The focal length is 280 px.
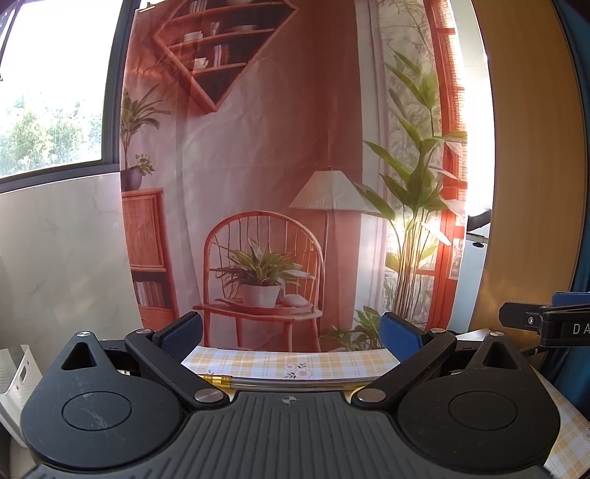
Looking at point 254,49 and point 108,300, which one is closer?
point 254,49

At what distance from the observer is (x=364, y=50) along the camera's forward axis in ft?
2.292

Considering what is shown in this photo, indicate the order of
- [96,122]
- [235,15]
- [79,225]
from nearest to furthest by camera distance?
1. [235,15]
2. [79,225]
3. [96,122]

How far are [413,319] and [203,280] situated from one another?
782 mm

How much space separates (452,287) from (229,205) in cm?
84.2

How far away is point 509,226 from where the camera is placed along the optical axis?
24.13 inches

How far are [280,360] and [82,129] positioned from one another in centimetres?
148.9

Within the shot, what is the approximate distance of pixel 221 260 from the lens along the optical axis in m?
0.934

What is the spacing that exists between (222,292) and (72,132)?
47.77 inches

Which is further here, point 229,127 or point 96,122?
point 96,122

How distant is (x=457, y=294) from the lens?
103.5 cm

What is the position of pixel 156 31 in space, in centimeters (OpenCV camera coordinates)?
(-52.7, -86.1, 73.7)

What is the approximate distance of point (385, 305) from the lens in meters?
0.922

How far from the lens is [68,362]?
6.5 centimetres

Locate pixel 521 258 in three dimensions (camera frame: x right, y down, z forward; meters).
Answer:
(0.680, 0.028, 0.591)

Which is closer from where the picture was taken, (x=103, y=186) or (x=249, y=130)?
(x=249, y=130)

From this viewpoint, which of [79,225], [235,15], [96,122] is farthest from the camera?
[96,122]

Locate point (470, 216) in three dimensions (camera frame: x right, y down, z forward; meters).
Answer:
(0.739, -0.131, 0.944)

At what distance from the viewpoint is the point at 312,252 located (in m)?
0.898

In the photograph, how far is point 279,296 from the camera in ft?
3.113

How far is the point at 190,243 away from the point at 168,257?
0.376 feet

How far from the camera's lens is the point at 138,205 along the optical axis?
0.912m

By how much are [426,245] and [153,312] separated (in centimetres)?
106.8
